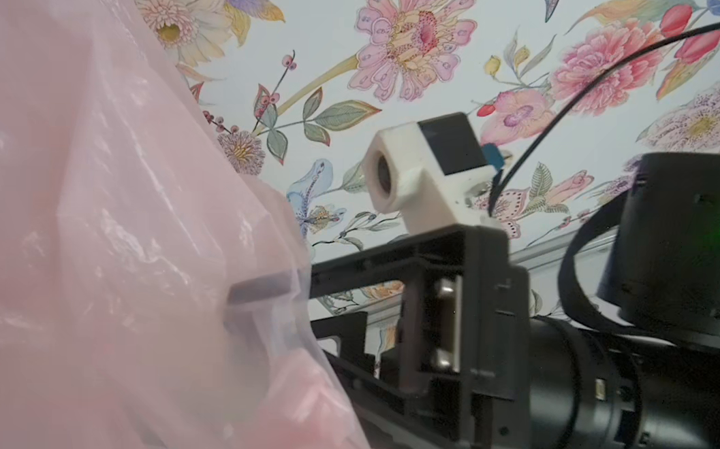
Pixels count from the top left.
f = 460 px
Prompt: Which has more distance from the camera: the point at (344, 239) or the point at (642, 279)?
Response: the point at (344, 239)

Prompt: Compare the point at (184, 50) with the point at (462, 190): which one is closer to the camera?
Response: the point at (462, 190)

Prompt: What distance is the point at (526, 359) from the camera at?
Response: 16.0cm

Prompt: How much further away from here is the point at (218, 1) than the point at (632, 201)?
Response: 25.8cm

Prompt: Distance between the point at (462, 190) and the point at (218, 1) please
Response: 37.5cm

